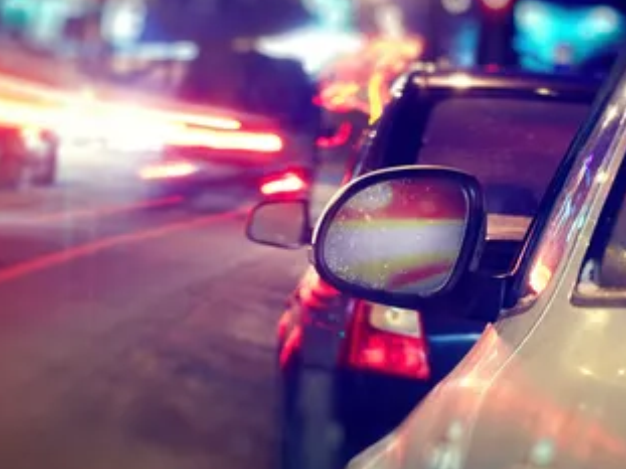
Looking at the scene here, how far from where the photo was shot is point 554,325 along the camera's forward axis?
2209 mm

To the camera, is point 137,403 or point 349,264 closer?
point 349,264

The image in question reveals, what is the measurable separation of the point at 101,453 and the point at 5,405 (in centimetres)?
141

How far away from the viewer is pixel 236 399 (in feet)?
32.9

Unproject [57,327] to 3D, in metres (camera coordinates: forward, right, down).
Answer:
(12.65, -1.79, 0.65)

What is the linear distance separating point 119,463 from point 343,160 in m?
4.88

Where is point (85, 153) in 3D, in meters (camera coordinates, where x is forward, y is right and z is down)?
(41.51, -5.23, -1.85)

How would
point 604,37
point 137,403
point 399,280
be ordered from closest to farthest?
1. point 399,280
2. point 137,403
3. point 604,37

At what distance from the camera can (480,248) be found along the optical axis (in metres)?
3.10

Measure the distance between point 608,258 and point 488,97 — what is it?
11.0ft

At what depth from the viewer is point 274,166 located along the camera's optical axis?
29526 mm

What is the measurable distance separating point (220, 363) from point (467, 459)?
363 inches

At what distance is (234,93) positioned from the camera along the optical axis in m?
30.5

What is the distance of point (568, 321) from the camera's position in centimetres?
214

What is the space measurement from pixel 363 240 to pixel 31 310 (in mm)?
10499

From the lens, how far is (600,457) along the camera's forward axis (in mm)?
1724

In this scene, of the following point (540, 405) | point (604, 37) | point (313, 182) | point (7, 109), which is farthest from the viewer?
point (604, 37)

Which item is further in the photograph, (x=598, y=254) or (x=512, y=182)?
(x=512, y=182)

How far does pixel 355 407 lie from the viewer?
4990 millimetres

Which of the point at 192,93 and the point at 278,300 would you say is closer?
the point at 278,300

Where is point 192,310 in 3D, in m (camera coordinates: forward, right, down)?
(14.09, -0.94, 0.60)

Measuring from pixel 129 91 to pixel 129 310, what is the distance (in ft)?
67.1

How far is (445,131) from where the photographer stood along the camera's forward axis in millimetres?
5484
